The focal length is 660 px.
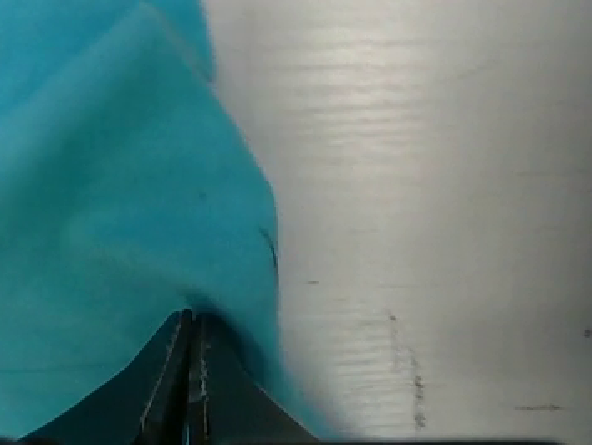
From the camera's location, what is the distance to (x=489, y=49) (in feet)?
0.51

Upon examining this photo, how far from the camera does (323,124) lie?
0.15 metres

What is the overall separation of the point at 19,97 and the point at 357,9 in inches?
3.08

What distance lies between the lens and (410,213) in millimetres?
161

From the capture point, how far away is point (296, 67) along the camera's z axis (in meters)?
0.15

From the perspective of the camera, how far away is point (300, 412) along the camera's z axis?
16.7 cm

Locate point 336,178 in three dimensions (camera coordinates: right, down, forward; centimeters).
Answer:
(0.9, -1.0, 15.7)

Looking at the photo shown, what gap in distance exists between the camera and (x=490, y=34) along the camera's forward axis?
0.15 metres

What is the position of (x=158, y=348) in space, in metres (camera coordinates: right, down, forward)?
(-0.025, 0.023, 0.117)

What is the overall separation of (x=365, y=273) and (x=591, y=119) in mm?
63

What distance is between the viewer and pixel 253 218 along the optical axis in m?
0.16

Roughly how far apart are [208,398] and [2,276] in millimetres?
81

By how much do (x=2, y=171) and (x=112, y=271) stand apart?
0.03 m

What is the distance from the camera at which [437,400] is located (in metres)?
0.17

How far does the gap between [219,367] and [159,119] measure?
6.5cm

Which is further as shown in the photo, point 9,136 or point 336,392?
point 336,392

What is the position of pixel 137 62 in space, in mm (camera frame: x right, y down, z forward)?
(-35, -35, 144)

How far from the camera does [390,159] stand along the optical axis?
0.16 m

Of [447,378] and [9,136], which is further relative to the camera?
[447,378]

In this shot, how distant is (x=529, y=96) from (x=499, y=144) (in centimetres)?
1.3

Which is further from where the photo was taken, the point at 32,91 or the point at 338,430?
the point at 338,430
